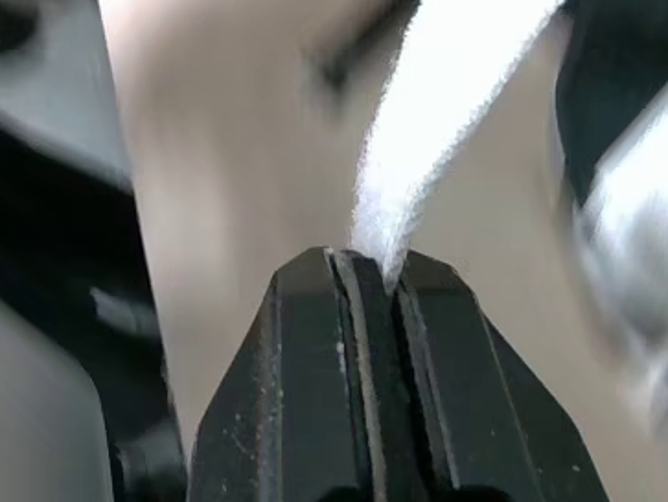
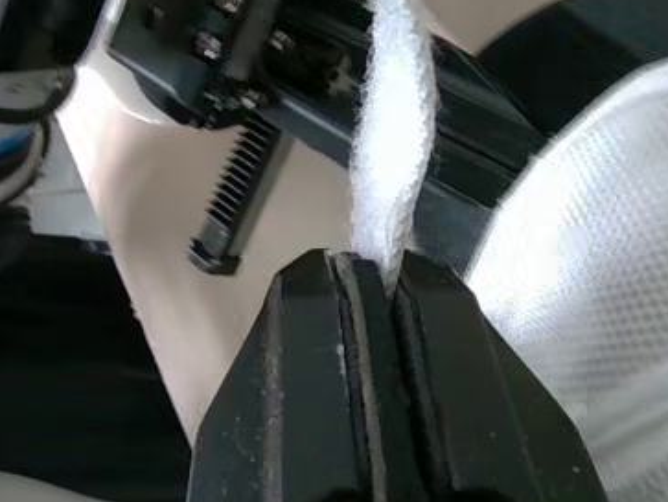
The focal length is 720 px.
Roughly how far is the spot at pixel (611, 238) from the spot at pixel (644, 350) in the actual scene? Approx. 1.5 cm.
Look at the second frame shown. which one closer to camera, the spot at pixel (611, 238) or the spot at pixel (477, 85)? The spot at pixel (611, 238).
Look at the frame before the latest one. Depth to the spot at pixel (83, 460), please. Approx. 24.6 cm.
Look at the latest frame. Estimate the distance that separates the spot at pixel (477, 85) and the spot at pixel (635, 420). Approx. 6.8 cm.
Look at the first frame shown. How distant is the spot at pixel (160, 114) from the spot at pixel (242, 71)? Approx. 5.0 cm.
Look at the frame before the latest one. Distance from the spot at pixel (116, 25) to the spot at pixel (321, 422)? Approx. 34.7 cm.
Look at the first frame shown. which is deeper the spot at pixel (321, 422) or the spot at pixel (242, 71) The spot at pixel (242, 71).
